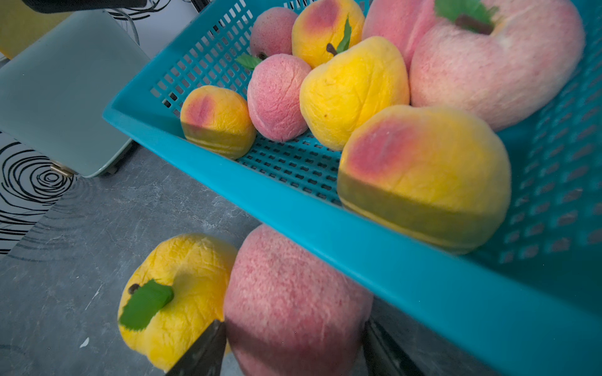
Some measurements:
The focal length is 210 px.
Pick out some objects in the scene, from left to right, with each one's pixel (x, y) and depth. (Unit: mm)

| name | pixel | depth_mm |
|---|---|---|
| yellow peach | [197, 267] | 119 |
| yellow peach | [215, 119] | 202 |
| yellow peach | [322, 23] | 190 |
| yellow peach | [338, 96] | 135 |
| yellow peach | [440, 176] | 80 |

